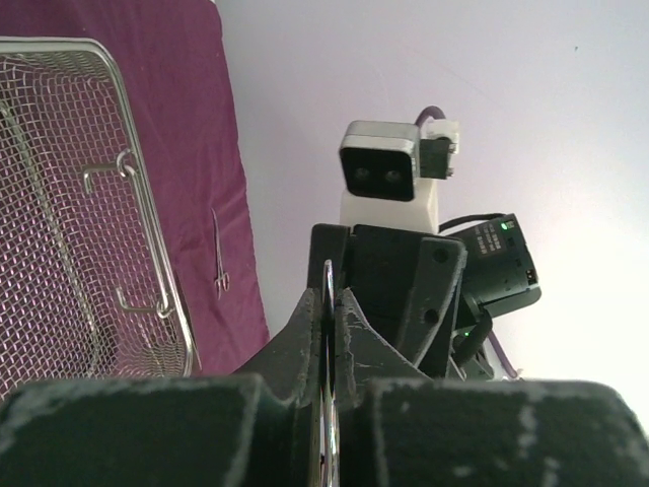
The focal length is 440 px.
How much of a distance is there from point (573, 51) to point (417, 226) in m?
0.624

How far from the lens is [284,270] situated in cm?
85.0

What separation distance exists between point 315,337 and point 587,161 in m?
0.802

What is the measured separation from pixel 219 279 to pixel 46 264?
323 millimetres

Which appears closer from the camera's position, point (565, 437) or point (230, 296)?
point (565, 437)

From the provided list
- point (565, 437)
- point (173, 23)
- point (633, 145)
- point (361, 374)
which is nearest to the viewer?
point (565, 437)

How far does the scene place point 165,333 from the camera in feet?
1.164

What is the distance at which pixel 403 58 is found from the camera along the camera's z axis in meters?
0.704

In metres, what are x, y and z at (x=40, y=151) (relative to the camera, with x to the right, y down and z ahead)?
(-0.188, -0.061, 0.291)

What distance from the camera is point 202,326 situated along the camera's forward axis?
1.795 feet

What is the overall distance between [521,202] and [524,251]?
0.532 meters

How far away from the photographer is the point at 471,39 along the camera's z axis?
27.02 inches

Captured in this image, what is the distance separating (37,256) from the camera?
0.938ft

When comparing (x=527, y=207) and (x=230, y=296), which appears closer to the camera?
(x=230, y=296)

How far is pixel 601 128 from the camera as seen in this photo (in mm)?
718

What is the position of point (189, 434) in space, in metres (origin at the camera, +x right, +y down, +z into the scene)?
(-0.010, 0.014, 0.031)

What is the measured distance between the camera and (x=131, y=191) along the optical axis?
29.1cm

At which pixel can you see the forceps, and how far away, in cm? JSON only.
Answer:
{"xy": [330, 304], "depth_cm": 12.4}
